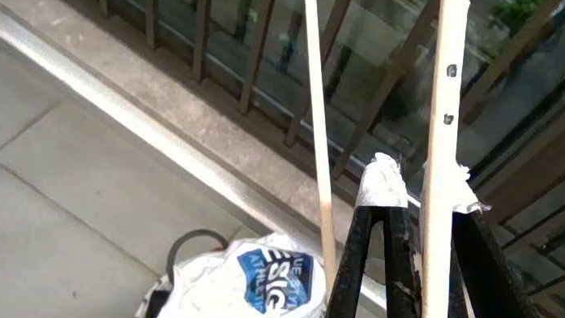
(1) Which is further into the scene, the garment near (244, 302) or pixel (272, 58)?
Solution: pixel (272, 58)
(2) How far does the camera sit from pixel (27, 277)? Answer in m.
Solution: ~1.33m
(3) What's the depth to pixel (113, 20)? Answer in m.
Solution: ~1.31m
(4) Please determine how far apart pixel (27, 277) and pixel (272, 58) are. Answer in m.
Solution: ~0.79m
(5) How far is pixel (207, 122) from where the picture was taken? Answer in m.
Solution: ~1.27m
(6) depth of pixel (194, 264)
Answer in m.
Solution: ~1.00m
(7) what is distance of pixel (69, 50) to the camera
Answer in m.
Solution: ~1.32m
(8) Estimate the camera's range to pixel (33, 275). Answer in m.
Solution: ~1.33m
